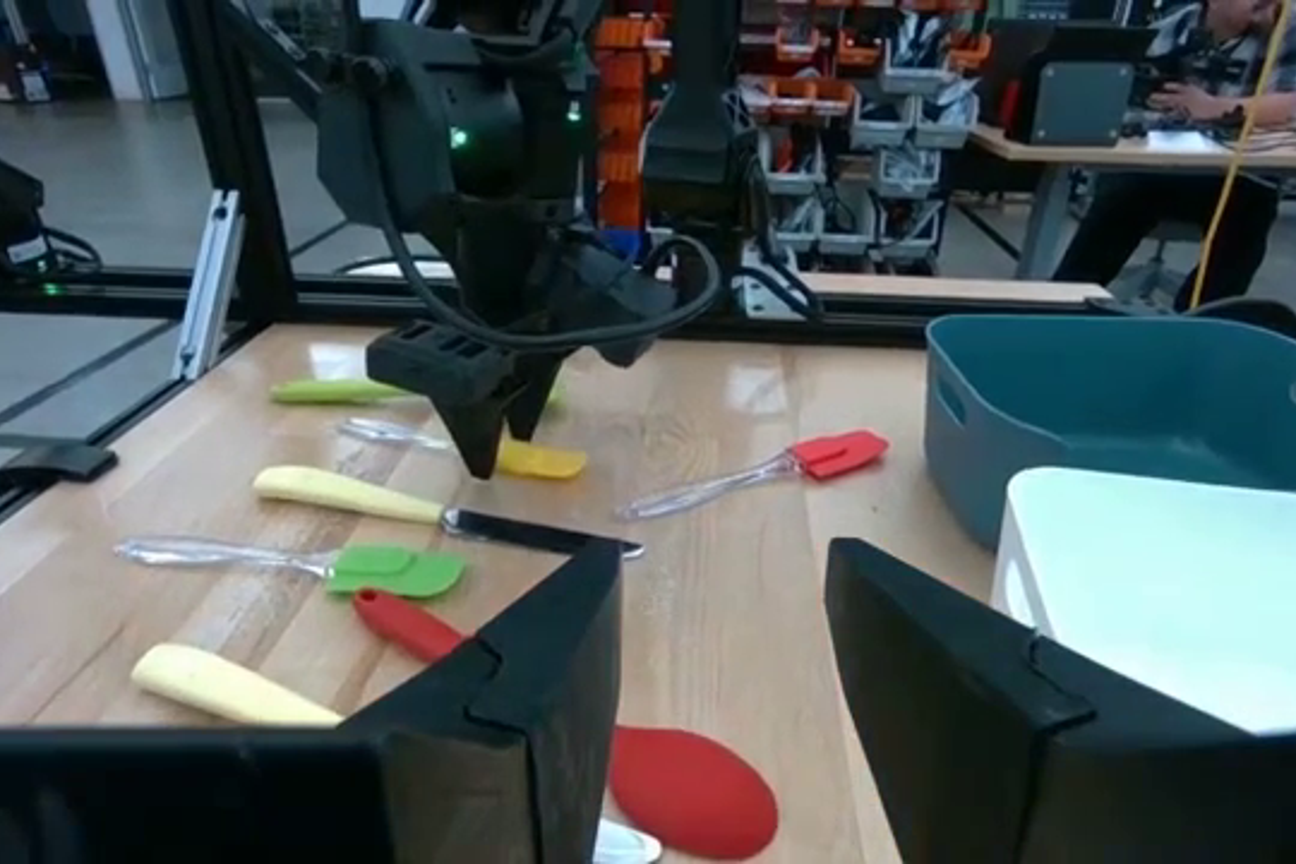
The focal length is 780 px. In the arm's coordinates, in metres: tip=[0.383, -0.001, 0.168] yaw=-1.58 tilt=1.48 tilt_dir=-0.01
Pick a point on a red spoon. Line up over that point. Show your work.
Red spoon: pixel (694, 795)
Going straight down, the gripper lands: below the image
Offset right in the image ≈ 0.006 m
Offset up in the image ≈ 0.095 m
Image right, in the arm's axes = (cos(yaw), sin(yaw)) = (cos(-1.58), sin(-1.58)) = (-0.009, -1.000)
Image up, in the arm's axes = (-sin(yaw), cos(yaw)) = (1.000, -0.009)
Move = offset right · image right + offset up · image up = 0.006 · (-0.009, -1.000) + 0.095 · (1.000, -0.009) = (0.095, -0.007) m
Goal = tip + move = (0.383, -0.001) + (0.095, -0.007) = (0.478, -0.008) m
Length of the move = √(0.095² + (-0.007)²) = 0.095 m
Lined up already (within 0.02 m)? 0.095 ≥ 0.02, so no
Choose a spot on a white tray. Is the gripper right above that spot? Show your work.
White tray: pixel (1227, 589)
Going straight down, the gripper lands: below the image
Offset right in the image ≈ 0.220 m
Offset up in the image ≈ 0.157 m
Image right, in the arm's axes = (cos(yaw), sin(yaw)) = (cos(-1.58), sin(-1.58)) = (-0.009, -1.000)
Image up, in the arm's axes = (-sin(yaw), cos(yaw)) = (1.000, -0.009)
Move = offset right · image right + offset up · image up = 0.220 · (-0.009, -1.000) + 0.157 · (1.000, -0.009) = (0.155, -0.221) m
Goal = tip + move = (0.383, -0.001) + (0.155, -0.221) = (0.538, -0.222) m
Length of the move = √(0.155² + (-0.221)²) = 0.270 m
Lined up (within 0.02 m)? 0.270 ≥ 0.02, so no
